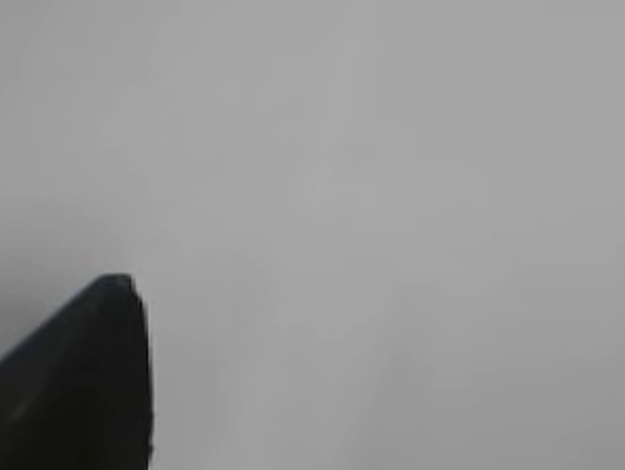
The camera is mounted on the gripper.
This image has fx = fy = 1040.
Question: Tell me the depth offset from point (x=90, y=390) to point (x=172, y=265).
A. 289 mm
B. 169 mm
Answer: A. 289 mm

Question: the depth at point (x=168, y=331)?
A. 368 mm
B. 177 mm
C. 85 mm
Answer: A. 368 mm

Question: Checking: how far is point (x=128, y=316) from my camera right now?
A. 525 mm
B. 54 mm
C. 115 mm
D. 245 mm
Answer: C. 115 mm

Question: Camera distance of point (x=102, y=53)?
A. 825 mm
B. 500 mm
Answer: B. 500 mm

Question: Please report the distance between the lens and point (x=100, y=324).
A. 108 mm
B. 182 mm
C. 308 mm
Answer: A. 108 mm

